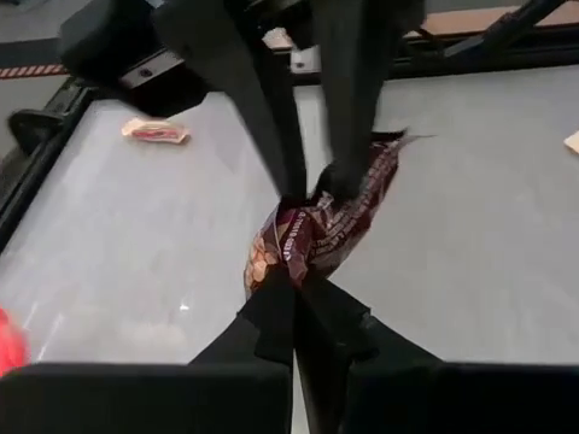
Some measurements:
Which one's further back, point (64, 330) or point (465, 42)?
Point (465, 42) is the more distant one.
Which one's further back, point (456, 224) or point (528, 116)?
Point (528, 116) is the more distant one.
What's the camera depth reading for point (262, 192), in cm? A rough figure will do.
Estimated at 41 cm.
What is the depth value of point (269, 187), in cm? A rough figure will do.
About 41 cm from the camera.
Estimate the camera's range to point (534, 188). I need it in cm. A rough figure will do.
Roughly 39 cm from the viewpoint.
